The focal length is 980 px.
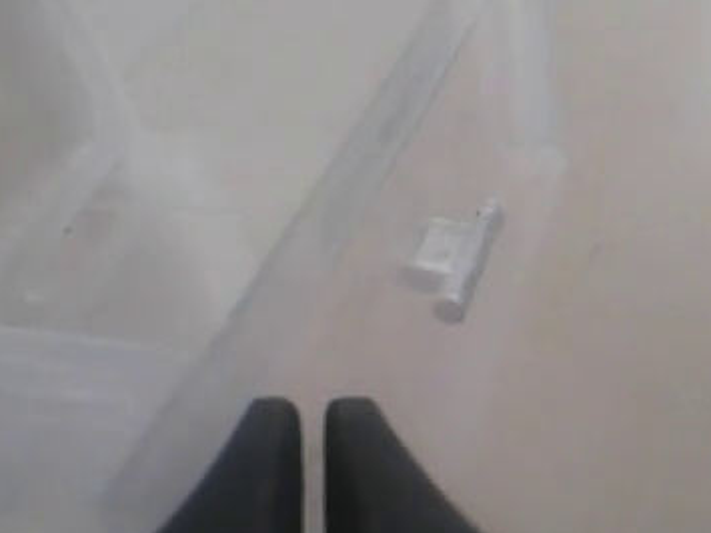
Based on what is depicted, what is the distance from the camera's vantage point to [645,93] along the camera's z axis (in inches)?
20.19

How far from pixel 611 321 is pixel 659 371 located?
3.1 centimetres

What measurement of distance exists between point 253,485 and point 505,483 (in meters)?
0.270

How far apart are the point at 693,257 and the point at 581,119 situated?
0.119 m

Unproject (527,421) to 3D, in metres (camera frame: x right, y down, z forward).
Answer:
(0.064, 0.057, 0.370)

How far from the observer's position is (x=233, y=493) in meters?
0.094

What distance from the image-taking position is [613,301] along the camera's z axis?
1.333 feet

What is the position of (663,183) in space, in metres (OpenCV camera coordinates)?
(0.140, -0.038, 0.456)

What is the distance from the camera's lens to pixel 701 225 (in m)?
0.430

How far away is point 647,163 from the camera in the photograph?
1.540 feet

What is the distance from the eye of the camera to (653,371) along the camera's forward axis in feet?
1.229

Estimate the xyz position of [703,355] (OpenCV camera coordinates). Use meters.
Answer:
(0.129, 0.033, 0.376)

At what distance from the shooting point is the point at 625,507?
334mm

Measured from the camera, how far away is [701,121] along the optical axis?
0.483 metres

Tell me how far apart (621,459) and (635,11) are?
32.2 cm

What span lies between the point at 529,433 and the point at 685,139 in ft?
0.621

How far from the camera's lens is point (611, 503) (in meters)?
0.336
